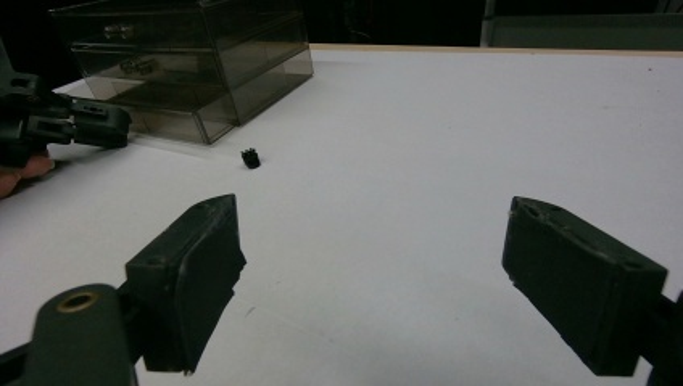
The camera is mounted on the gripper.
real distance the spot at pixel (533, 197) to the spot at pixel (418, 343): 11.6 centimeters
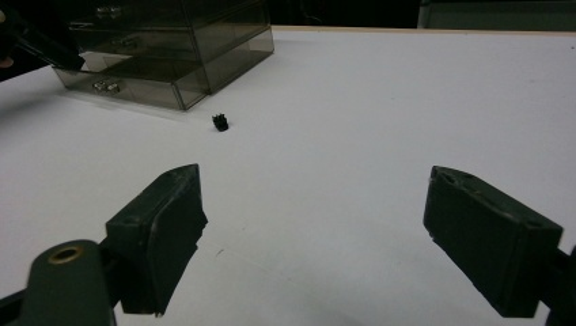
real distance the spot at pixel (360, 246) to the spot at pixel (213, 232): 8.3 centimeters
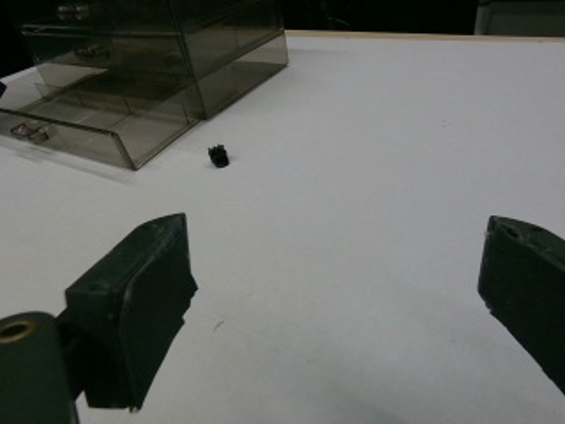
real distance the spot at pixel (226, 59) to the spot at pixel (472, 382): 29.3 centimeters
